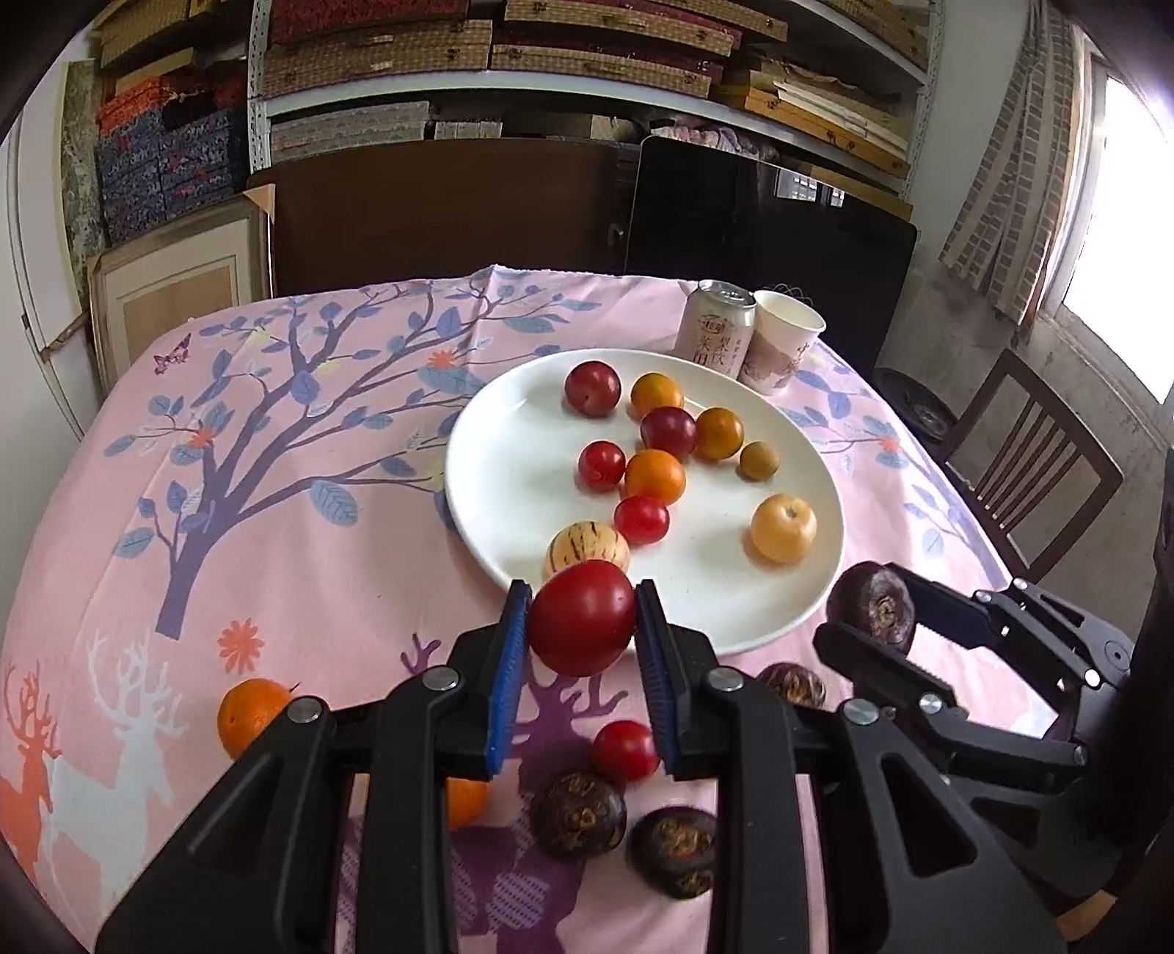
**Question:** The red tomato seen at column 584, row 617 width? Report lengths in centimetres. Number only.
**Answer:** 3.1

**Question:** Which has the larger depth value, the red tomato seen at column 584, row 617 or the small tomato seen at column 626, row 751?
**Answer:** small tomato

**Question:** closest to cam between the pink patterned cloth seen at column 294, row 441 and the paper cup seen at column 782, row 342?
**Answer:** pink patterned cloth

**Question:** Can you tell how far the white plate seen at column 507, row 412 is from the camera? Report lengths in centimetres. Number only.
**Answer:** 30.4

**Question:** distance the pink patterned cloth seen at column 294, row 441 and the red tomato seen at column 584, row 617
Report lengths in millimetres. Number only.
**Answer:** 283

